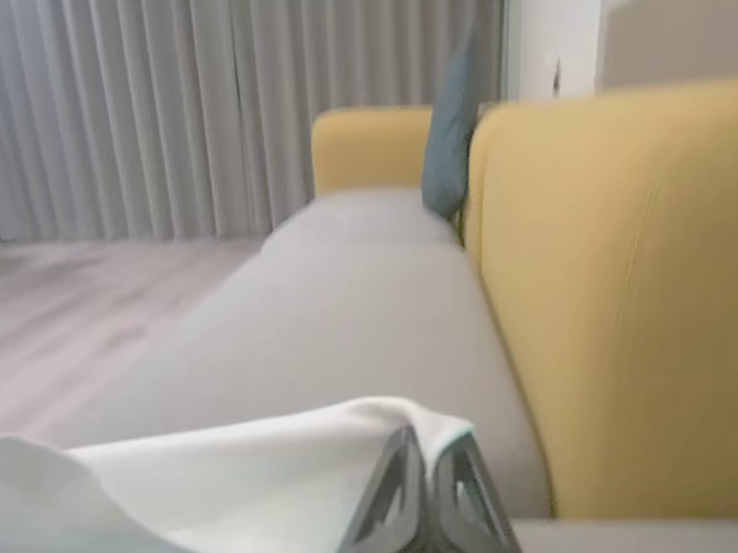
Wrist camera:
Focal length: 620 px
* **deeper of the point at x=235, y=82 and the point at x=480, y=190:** the point at x=235, y=82
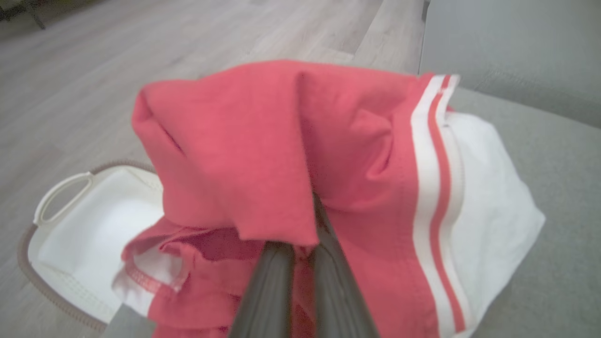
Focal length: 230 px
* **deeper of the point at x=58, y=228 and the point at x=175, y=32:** the point at x=175, y=32
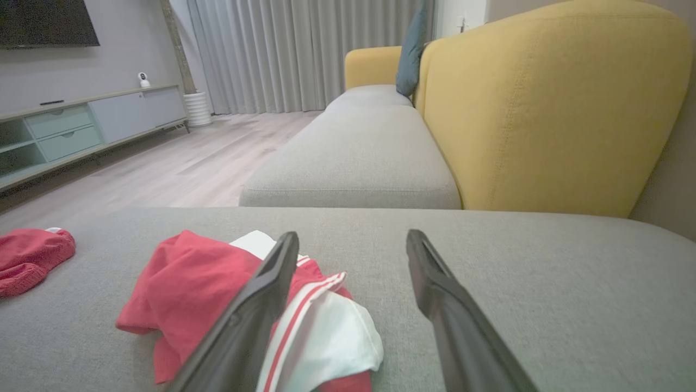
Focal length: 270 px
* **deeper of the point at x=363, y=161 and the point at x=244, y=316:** the point at x=363, y=161
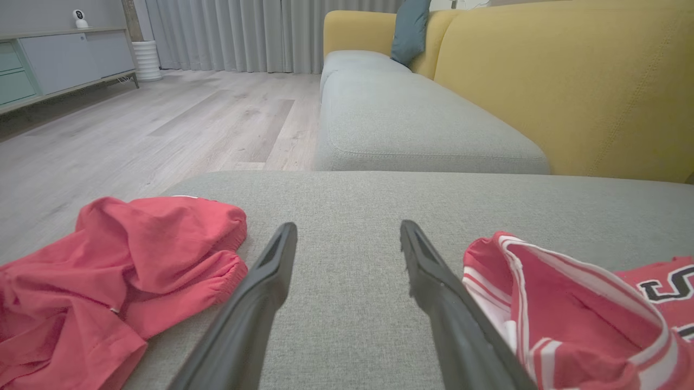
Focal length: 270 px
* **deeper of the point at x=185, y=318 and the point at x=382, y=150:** the point at x=382, y=150
